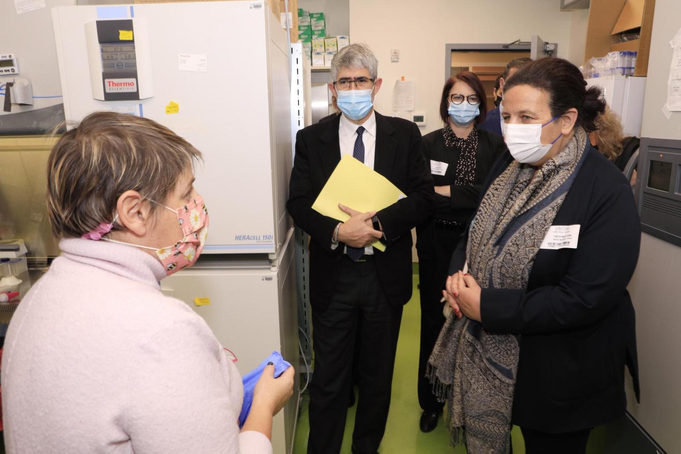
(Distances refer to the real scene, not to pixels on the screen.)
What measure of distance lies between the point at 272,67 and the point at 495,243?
0.97 metres

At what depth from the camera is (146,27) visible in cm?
142

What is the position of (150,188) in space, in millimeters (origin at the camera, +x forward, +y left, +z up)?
(704, 306, 62)

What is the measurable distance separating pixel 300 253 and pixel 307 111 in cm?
101

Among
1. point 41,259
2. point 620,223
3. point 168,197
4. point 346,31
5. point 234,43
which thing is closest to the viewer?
point 168,197

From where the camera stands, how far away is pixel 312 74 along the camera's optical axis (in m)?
4.38

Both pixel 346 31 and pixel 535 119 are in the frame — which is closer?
pixel 535 119

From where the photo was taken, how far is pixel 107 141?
0.67m

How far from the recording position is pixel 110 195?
0.67m

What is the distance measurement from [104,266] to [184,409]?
250 mm

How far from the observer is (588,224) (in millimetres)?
1164

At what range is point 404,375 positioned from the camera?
2.76m

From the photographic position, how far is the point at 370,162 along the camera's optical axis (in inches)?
70.9

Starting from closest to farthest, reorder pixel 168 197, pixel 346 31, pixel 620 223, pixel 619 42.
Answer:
pixel 168 197, pixel 620 223, pixel 619 42, pixel 346 31

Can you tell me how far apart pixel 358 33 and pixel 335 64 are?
115 inches

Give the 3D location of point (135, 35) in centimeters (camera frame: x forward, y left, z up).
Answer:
(142, 66, 62)

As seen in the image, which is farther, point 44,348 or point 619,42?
point 619,42

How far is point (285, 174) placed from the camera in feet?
6.32

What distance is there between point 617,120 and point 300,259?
5.49 feet

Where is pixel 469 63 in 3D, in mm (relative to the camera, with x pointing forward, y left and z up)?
(5531, -1627, 2070)

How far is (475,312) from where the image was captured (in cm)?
132

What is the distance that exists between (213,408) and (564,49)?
5036mm

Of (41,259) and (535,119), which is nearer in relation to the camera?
(535,119)
